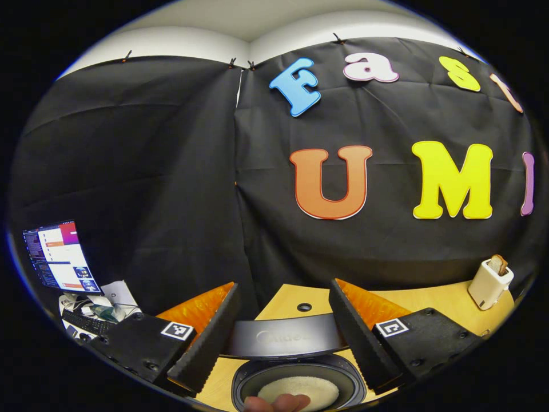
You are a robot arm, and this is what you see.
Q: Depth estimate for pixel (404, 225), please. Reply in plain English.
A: Its depth is about 47.2 centimetres.
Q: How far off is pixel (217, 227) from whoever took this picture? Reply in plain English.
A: The camera is 79.0 centimetres from pixel (217, 227).
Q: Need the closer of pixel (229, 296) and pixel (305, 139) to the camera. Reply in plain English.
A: Pixel (229, 296), it seems.
